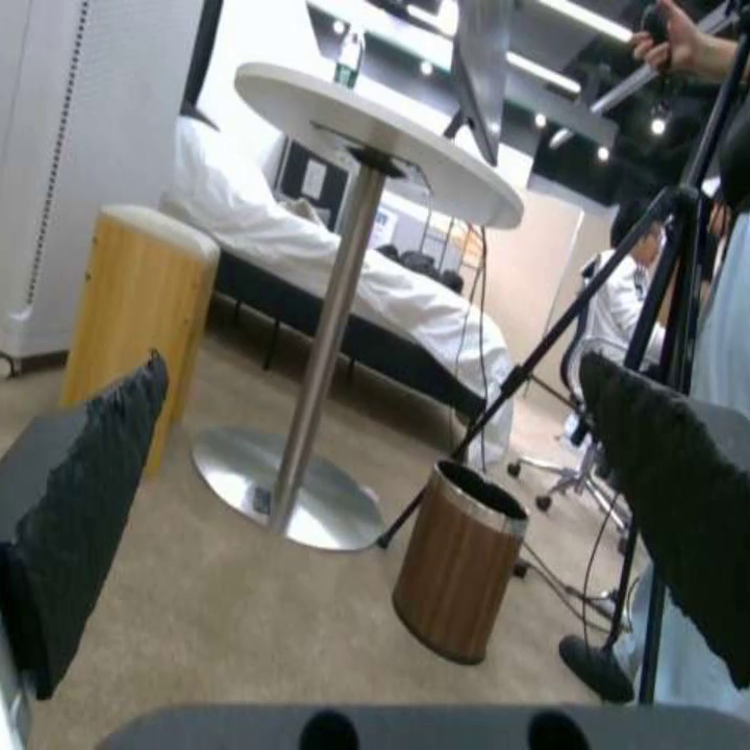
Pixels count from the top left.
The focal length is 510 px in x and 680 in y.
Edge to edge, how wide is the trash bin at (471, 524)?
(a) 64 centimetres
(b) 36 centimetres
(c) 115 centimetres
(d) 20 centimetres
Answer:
d
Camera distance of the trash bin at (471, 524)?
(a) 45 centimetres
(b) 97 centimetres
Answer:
b
